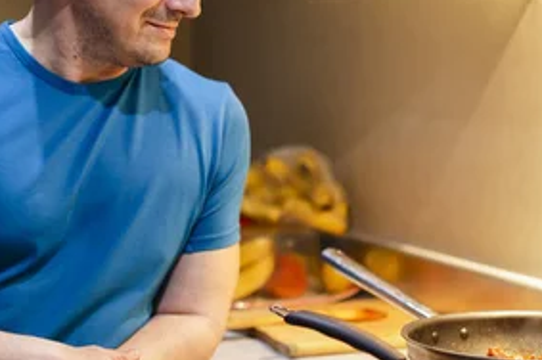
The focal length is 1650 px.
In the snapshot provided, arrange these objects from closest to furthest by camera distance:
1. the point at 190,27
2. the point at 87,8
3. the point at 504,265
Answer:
the point at 87,8, the point at 504,265, the point at 190,27

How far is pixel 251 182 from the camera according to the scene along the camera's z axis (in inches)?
112

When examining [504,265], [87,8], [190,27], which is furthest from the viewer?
[190,27]

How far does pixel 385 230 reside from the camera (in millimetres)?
2782

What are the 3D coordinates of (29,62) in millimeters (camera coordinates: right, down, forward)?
(-283, -138, 1929)

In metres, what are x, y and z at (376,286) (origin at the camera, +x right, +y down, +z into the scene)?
(0.14, 0.14, 2.18)

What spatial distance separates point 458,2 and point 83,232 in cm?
86

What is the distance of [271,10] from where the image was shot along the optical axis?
3079mm

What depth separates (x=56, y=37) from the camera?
1942 mm

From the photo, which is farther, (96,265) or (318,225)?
(318,225)

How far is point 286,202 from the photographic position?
9.27 feet

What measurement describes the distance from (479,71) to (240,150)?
1.84ft

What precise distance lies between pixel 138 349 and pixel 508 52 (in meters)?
0.81

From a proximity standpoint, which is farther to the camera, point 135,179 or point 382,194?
point 382,194

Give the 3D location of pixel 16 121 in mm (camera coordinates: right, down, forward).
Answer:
(-293, -67, 1895)

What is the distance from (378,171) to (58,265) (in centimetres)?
96

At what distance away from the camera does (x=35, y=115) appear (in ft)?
6.26

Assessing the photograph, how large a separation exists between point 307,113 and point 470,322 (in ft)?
3.30

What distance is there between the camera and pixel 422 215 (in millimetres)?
2682

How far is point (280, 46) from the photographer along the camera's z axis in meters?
3.06

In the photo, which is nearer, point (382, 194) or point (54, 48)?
point (54, 48)

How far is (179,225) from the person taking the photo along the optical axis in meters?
2.02
